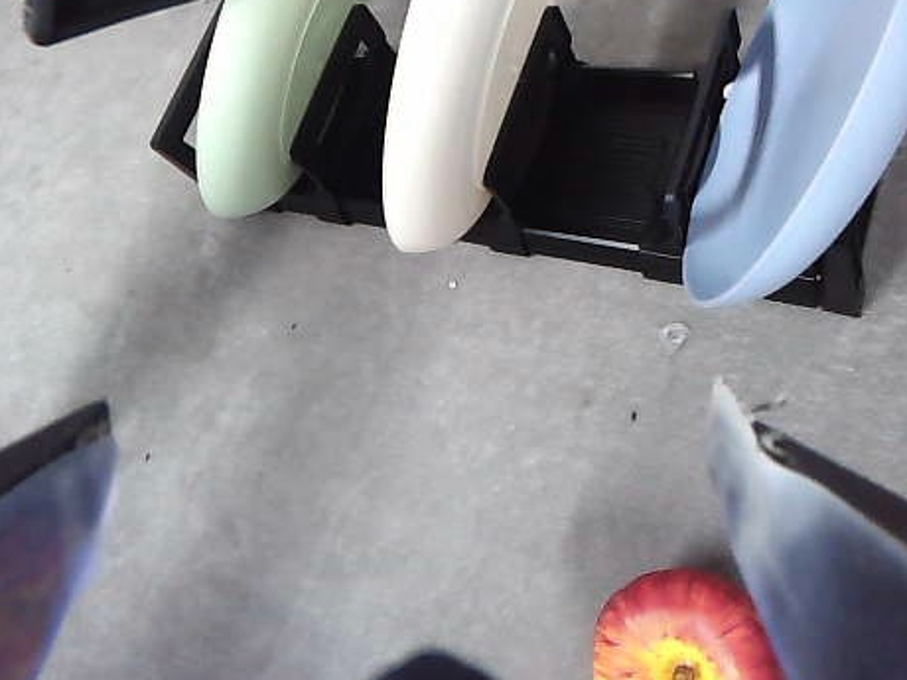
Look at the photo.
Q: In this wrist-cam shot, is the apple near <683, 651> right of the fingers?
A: yes
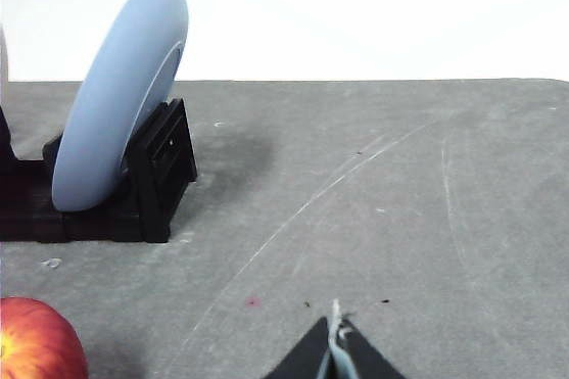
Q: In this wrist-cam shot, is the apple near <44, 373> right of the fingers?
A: no
